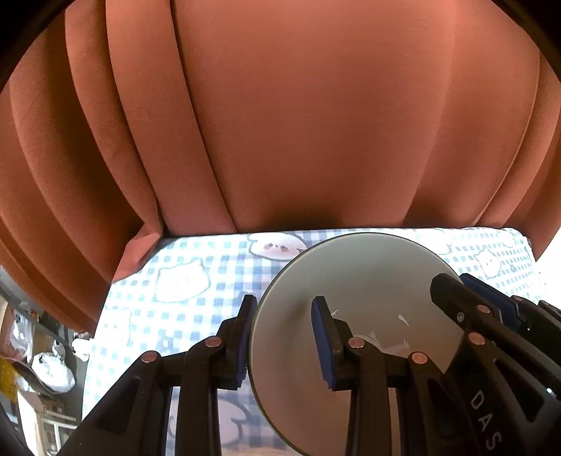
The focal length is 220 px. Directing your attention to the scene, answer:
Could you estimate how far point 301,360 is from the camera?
110mm

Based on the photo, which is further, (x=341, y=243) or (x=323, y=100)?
(x=323, y=100)

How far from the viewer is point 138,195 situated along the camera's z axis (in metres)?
0.281

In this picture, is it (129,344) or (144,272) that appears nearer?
(129,344)

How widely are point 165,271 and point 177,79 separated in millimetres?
322

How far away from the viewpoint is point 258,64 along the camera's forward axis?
0.195 m

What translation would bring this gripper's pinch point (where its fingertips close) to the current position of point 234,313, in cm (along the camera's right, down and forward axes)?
(-7.2, 6.8, 17.9)

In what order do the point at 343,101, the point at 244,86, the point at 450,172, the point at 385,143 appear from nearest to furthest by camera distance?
the point at 244,86, the point at 343,101, the point at 385,143, the point at 450,172

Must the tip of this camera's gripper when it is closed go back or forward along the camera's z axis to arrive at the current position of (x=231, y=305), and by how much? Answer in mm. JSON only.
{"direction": "forward", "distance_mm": 188}

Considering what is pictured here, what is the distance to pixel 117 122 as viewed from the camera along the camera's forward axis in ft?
0.621

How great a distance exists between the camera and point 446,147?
0.914 feet

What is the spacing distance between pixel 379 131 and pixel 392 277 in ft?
0.851

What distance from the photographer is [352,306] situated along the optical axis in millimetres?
128

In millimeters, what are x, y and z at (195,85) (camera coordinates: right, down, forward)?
(-113, -206, 204)

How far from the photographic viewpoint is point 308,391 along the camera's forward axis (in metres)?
0.098

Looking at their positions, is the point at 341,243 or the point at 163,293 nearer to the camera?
the point at 341,243

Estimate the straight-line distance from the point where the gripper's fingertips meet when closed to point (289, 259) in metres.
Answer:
0.249

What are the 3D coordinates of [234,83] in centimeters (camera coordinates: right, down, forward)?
(-6.1, -20.5, 21.3)

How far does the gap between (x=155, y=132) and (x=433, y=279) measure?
0.342 meters

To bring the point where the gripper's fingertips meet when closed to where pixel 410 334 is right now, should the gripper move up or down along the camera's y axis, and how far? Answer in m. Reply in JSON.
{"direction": "down", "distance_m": 0.023}

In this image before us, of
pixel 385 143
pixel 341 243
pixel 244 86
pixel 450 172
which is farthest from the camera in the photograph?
pixel 450 172

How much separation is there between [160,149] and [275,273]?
0.268m

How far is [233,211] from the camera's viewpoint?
390 mm

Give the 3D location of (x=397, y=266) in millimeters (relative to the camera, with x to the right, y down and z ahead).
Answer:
(70, 13, 119)

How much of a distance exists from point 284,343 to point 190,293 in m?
0.275

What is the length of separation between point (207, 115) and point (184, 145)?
0.053 meters

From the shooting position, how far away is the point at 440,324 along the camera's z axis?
10.0 cm
